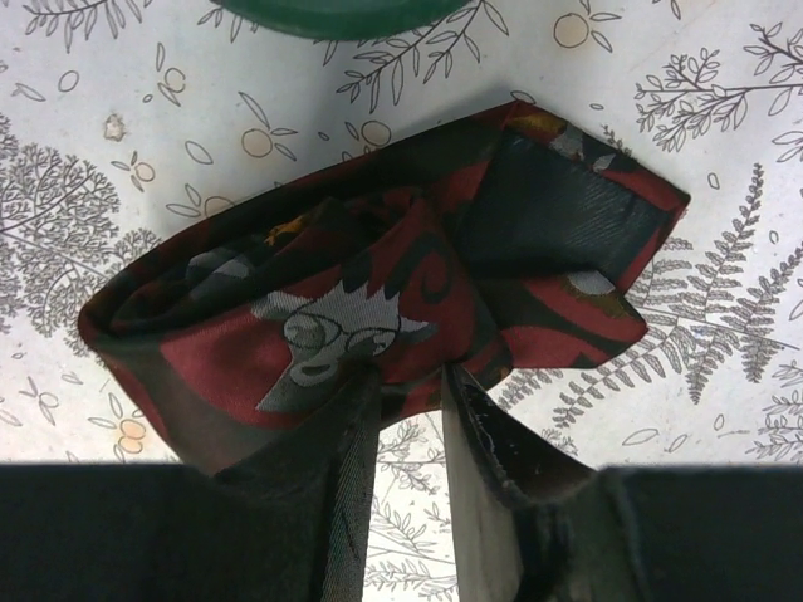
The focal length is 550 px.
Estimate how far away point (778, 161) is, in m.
0.146
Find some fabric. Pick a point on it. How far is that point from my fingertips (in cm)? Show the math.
Where the fingertips would meet: pixel (411, 375), depth ≈ 14.9 cm
Fabric: pixel (455, 250), depth ≈ 13.9 cm
Ahead = object depth - fingertip depth = 13.9 - 14.9 = -1.0 cm
Right of the fingertips ≈ 1.1 cm
Down from the fingertips ≈ -3.3 cm
Distance = sqrt(ahead^2 + right^2 + down^2) = sqrt((-1.0)^2 + 1.1^2 + (-3.3)^2) = 3.6 cm
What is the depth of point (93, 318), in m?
0.124
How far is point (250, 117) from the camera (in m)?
0.149
